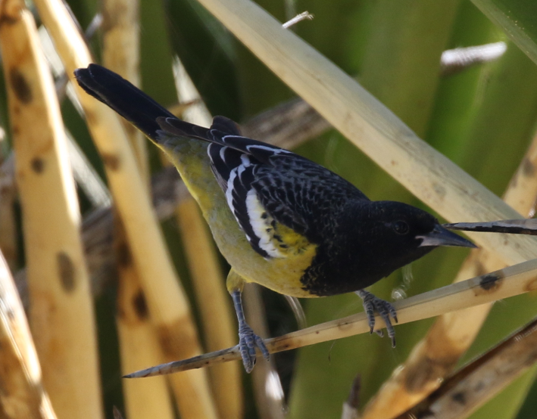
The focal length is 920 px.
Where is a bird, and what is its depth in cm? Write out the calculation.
Location: (280, 212)
Edges: (74, 72), (395, 311)
Apparent size = √((395 - 74)² + (311 - 72)²) = 400 px
True size ≈ 19.0 cm
Distance from the camera = focal length · true size / apparent size = 920 · 19.0 / 400 = 43.7 cm
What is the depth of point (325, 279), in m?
0.407
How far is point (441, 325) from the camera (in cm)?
40.0
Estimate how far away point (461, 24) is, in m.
0.515
